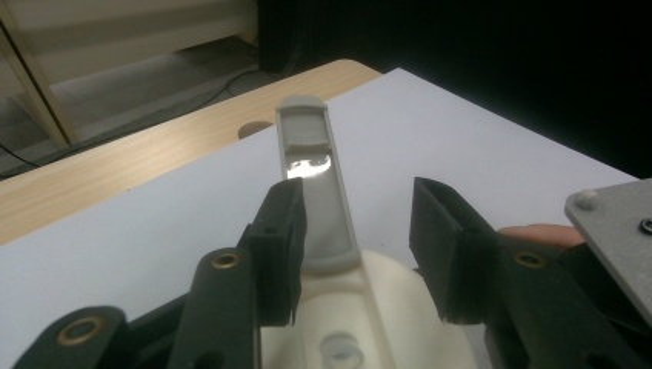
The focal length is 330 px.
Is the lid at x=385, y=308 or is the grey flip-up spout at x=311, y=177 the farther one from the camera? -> the grey flip-up spout
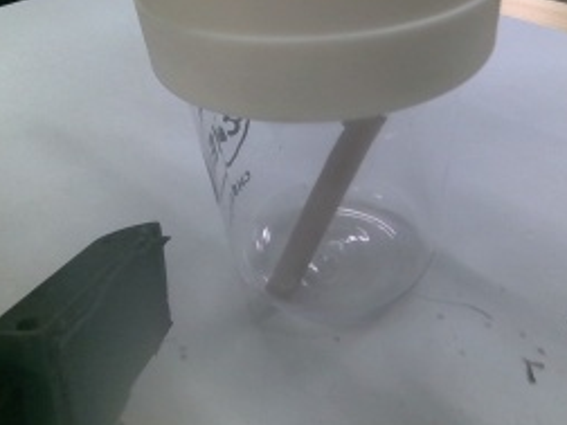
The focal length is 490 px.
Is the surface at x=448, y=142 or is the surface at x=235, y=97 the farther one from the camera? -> the surface at x=448, y=142
